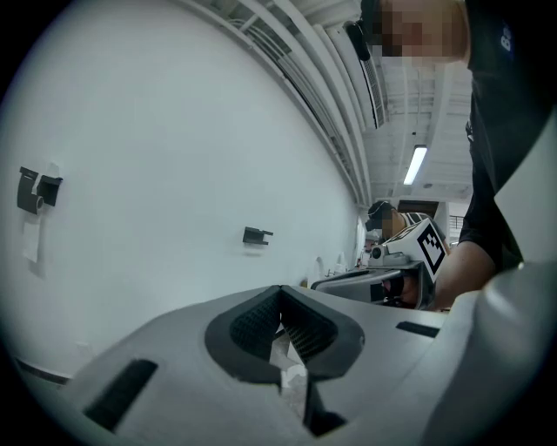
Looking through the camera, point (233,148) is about 69.9 cm away.
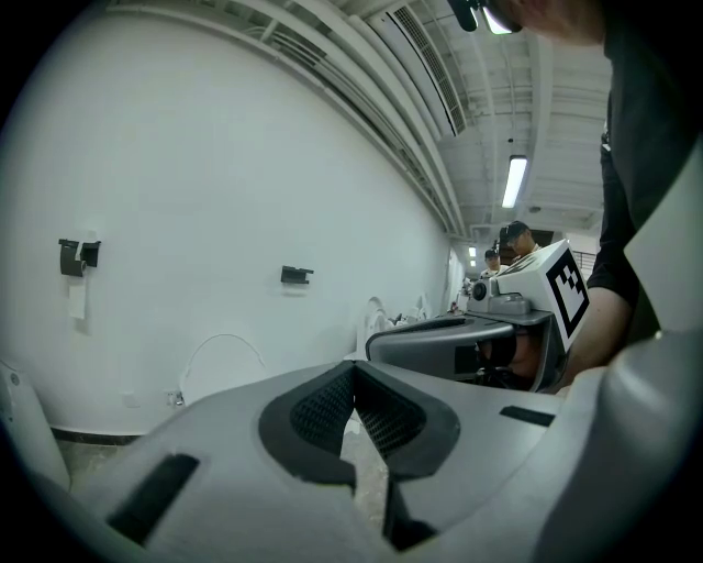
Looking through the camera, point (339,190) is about 118.9 cm away.
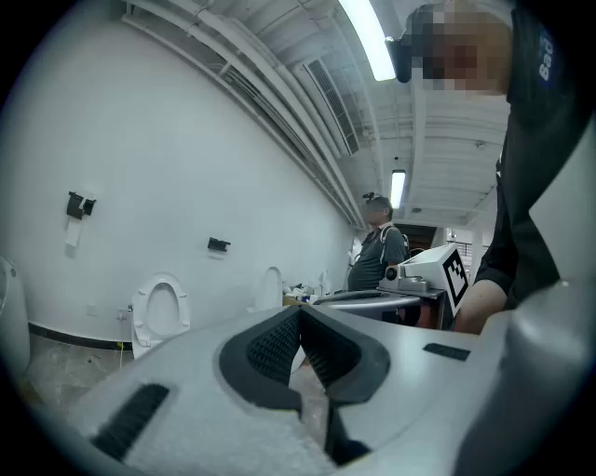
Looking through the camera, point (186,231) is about 96.6 cm away.
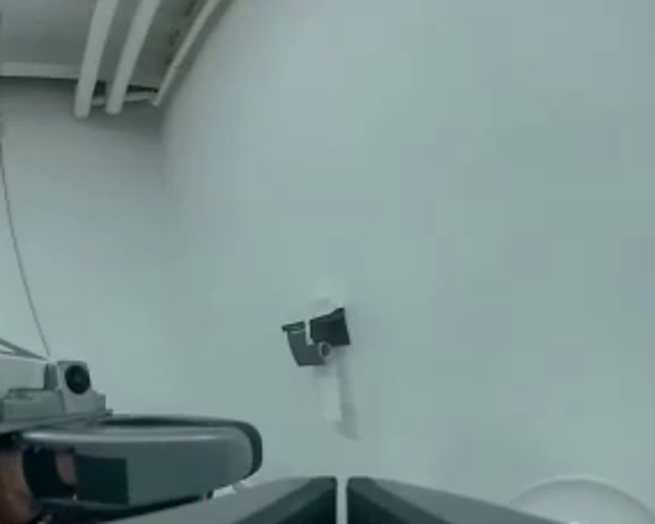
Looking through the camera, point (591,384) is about 51.3 cm away.
